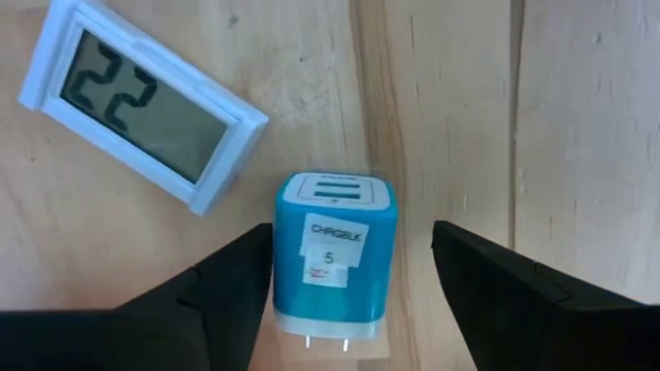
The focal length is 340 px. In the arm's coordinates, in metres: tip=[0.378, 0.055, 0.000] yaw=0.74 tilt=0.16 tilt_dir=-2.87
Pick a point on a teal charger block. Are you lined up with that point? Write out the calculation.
Teal charger block: at (332, 258)
Going straight down, the gripper lands at: (361, 239)
Gap right in the picture ≈ -0.007 m
Gap up in the picture ≈ 0.005 m (as if seen from straight overhead; perspective puts the point's pixel below the landing spot)
Picture right, in the arm's axes = (cos(yaw), sin(yaw)) = (cos(0.74), sin(0.74)) = (0.738, 0.674)
Picture up, in the arm's axes = (-sin(yaw), cos(yaw)) = (-0.674, 0.738)
Move = gap right · picture right + gap up · picture up = -0.007 · (0.738, 0.674) + 0.005 · (-0.674, 0.738) = (-0.009, -0.001) m
Goal = tip + move = (0.378, 0.055) + (-0.009, -0.001) = (0.369, 0.054) m
Distance to move = √((-0.009)² + (-0.001)²) = 0.009 m
Lined up (within 0.02 m)? 0.009 < 0.02, so yes
